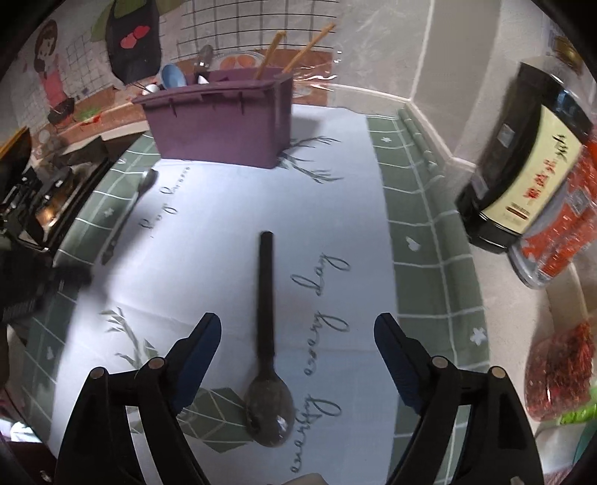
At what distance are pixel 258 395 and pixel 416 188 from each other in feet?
0.842

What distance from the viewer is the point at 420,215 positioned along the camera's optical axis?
214 mm

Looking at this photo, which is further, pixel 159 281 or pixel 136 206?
pixel 136 206

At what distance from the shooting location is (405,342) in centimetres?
7.6

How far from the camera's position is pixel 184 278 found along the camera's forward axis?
0.565 feet

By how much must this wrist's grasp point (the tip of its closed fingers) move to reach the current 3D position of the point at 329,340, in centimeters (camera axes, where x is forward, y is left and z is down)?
(2.1, -2.1, 2.4)

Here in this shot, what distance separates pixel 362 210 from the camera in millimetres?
218

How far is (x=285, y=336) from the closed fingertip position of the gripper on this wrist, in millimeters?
32

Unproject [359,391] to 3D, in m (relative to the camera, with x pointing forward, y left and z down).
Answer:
(0.130, -0.042, 0.092)

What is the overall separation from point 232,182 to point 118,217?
0.488ft

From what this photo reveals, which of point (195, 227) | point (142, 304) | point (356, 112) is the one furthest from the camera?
point (356, 112)

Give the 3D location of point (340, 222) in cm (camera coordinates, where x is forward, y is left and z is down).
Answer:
(20.9, -3.9, -2.8)

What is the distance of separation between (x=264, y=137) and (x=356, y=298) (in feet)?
0.585

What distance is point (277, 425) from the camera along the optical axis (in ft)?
0.383

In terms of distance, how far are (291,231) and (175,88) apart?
199 millimetres

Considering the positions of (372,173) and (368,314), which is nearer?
(368,314)

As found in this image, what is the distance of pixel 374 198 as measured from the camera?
228 millimetres

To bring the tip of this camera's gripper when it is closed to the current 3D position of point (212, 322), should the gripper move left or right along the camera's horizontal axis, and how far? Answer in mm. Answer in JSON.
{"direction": "left", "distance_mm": 40}

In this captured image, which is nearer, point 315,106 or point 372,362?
point 372,362

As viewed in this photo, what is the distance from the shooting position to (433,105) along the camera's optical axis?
0.235 m

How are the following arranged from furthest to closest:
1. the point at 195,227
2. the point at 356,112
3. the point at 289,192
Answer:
the point at 356,112
the point at 289,192
the point at 195,227

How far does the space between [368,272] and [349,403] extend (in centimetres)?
10.3

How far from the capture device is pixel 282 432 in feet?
0.374

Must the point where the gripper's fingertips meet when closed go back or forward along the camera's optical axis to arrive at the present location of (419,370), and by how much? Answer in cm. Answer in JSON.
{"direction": "back", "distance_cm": 6.8}

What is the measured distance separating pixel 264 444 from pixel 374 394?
8.0 cm

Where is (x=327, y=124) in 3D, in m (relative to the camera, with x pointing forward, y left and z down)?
(0.320, -0.047, -0.204)

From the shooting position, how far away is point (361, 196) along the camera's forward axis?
0.751ft
